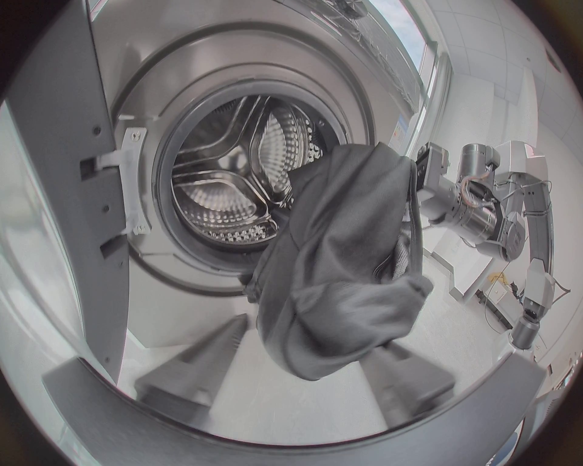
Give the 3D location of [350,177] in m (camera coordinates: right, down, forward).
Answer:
(0.059, -0.055, 0.148)

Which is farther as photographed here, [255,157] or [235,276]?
[255,157]

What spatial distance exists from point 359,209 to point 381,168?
0.190 ft

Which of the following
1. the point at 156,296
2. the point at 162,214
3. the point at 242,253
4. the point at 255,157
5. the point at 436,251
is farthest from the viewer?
the point at 436,251

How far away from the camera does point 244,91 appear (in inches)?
5.16

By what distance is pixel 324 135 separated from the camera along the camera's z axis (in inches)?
9.76

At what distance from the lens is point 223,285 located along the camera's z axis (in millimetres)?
285

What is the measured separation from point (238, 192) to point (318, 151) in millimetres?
305

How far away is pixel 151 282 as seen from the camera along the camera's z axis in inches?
7.60

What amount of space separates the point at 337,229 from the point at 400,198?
0.244ft

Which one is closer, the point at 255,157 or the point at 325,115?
the point at 325,115

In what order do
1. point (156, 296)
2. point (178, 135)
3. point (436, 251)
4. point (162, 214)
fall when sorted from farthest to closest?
point (436, 251) → point (156, 296) → point (162, 214) → point (178, 135)

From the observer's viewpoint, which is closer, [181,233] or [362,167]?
[362,167]

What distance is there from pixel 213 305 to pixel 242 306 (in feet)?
0.252

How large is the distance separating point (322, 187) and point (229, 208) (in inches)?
17.14

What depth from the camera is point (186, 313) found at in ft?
0.881

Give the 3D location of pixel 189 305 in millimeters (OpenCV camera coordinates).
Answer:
(-200, 143, 258)

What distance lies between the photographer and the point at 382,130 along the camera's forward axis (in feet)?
0.829

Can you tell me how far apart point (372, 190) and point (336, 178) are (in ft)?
0.128

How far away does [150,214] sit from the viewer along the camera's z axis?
0.154 metres

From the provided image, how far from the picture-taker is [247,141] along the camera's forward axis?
1.333 feet

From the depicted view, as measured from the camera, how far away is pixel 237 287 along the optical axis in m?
0.308

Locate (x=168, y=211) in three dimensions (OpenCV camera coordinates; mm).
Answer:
(-153, -26, 165)
